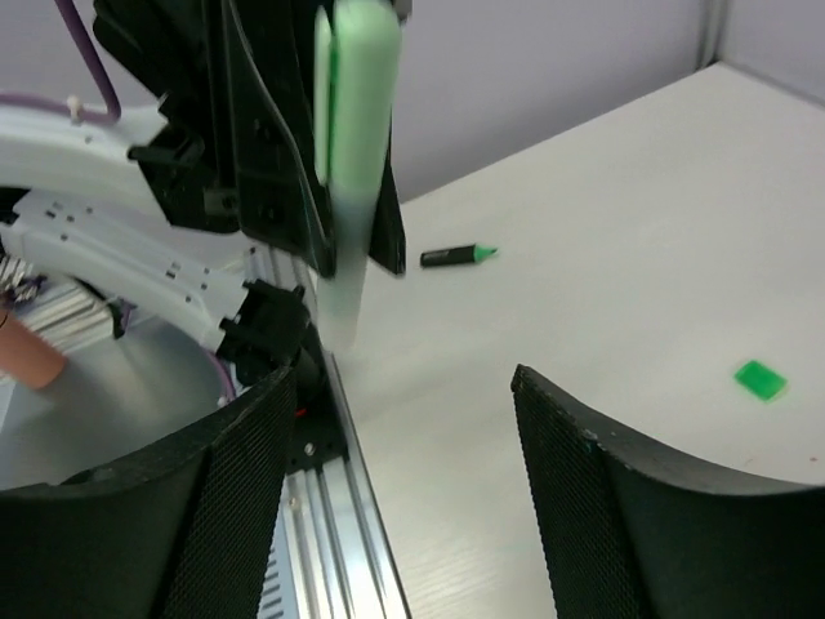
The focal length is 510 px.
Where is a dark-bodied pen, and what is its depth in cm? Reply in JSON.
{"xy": [471, 254], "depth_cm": 63.1}
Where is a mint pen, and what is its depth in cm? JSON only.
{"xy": [359, 45], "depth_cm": 10.9}
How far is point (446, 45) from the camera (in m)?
0.683
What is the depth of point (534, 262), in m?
0.611
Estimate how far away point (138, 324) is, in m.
0.743
